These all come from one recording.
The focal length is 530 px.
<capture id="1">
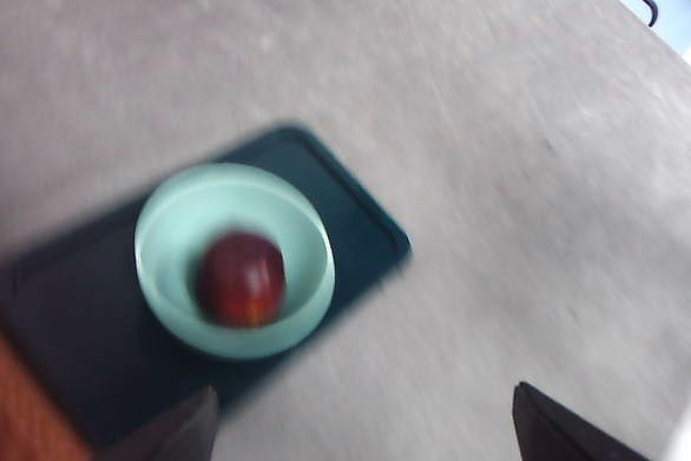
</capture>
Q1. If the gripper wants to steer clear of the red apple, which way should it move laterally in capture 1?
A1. right

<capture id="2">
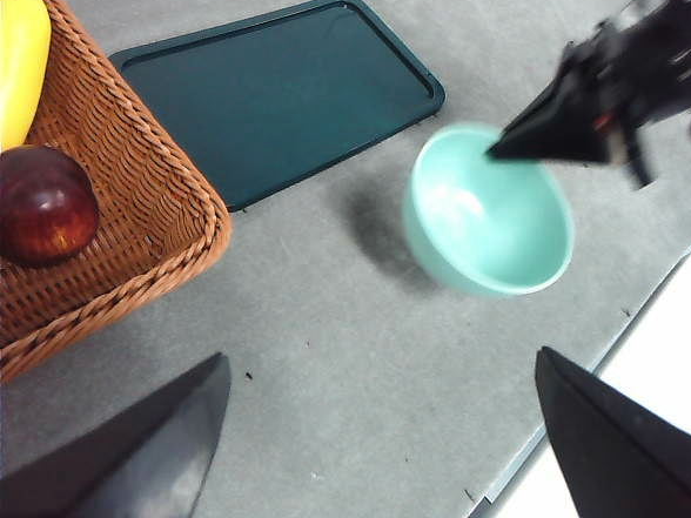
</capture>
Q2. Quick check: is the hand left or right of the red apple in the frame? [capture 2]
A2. right

